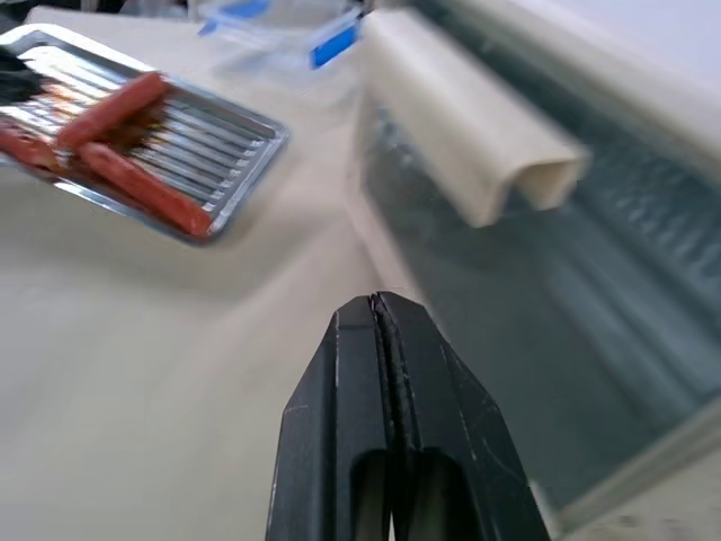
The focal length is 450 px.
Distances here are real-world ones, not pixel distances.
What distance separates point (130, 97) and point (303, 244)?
0.198m

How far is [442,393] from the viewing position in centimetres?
6.4

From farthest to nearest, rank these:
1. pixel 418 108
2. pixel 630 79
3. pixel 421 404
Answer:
pixel 418 108 > pixel 630 79 > pixel 421 404

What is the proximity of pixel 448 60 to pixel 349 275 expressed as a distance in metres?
0.176

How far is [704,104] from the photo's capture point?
0.101 meters

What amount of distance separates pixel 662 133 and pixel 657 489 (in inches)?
4.10

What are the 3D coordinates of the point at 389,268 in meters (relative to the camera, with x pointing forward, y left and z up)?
(0.286, -0.022, 0.001)

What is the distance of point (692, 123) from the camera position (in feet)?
0.339

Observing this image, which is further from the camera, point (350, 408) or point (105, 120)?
point (105, 120)

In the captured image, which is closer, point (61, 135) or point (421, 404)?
point (421, 404)

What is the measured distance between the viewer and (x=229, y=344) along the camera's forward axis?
10.34 inches

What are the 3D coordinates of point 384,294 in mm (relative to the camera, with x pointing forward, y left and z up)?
(87, -6, -5)

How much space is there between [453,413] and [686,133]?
3.73 inches

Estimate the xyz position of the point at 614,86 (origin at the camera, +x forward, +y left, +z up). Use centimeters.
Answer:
(12.0, -7.1, 5.0)

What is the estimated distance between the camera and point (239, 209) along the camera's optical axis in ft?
1.160

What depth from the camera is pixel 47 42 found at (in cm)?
45.0

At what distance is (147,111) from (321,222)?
0.628 ft

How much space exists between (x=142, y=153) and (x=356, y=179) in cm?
18.6

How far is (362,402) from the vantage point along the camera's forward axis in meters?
0.063

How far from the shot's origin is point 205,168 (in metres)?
0.370

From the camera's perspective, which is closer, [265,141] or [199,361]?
[199,361]

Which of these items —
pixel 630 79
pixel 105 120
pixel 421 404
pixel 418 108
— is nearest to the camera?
pixel 421 404

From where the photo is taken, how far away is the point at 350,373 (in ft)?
0.221
